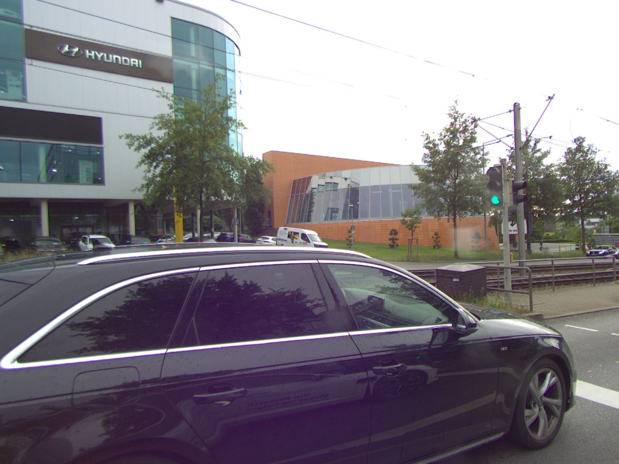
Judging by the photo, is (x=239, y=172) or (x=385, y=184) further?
(x=385, y=184)

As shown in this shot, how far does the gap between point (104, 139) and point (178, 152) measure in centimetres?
1155

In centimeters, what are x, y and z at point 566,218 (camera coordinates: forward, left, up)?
(4913, -3208, 161)

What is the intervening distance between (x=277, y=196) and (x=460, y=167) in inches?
1341

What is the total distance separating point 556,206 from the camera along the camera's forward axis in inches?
1943

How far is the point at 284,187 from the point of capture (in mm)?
64500

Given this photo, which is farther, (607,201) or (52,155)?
(607,201)

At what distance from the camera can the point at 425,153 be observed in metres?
37.8

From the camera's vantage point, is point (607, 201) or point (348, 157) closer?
point (607, 201)

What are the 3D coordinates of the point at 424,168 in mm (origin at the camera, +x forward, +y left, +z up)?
(36916, -10825, 5670)

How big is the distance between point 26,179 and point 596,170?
191ft

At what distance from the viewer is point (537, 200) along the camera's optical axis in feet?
135

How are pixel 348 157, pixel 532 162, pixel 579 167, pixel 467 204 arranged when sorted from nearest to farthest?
pixel 467 204 → pixel 532 162 → pixel 579 167 → pixel 348 157

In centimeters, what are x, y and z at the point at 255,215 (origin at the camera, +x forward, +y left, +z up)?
(6104, 843, 251)

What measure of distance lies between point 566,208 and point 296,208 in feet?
126

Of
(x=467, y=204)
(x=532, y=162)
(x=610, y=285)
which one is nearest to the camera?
(x=610, y=285)

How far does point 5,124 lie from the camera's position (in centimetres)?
2758

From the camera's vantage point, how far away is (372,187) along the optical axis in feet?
206

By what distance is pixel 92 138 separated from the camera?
100 feet

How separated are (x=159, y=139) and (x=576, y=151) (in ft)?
165

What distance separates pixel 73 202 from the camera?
37.8 m

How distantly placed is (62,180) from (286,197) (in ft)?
126

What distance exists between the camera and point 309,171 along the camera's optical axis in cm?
6763
